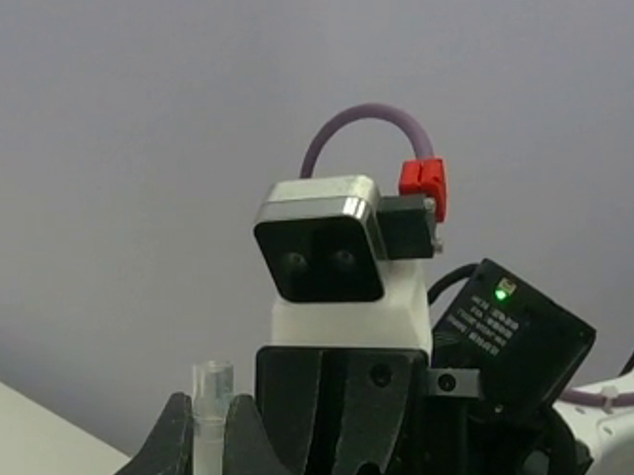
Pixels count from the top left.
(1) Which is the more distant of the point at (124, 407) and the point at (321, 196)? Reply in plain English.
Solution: That's the point at (124, 407).
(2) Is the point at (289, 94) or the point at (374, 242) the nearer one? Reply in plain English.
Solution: The point at (374, 242), I think.
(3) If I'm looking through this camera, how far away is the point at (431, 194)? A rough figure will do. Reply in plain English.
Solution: 26 centimeters, roughly.
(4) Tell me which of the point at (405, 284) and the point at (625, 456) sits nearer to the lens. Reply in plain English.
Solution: The nearer one is the point at (405, 284).
